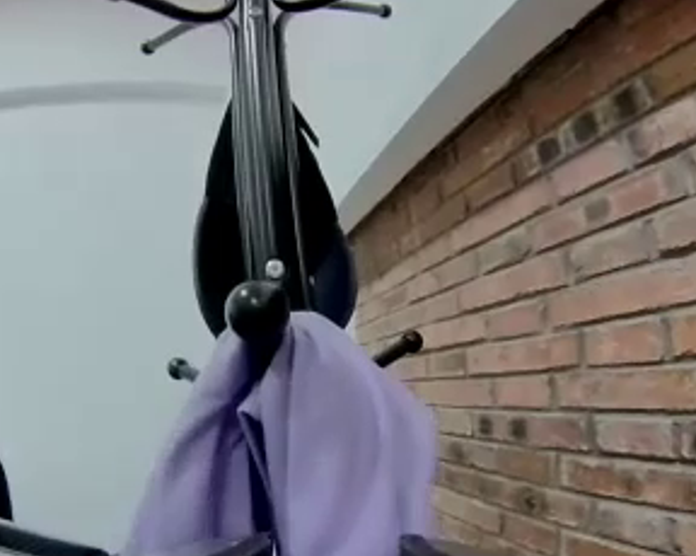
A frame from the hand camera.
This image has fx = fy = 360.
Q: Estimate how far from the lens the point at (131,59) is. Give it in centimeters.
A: Roughly 122.0cm.
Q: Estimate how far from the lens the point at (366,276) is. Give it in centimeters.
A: Roughly 105.0cm.
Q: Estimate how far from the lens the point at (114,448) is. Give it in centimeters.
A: Roughly 87.6cm.
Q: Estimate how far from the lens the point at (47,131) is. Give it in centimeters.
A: Roughly 105.6cm.
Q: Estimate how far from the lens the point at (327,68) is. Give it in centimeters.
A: Roughly 92.1cm.
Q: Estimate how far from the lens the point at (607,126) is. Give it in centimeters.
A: Roughly 42.9cm.
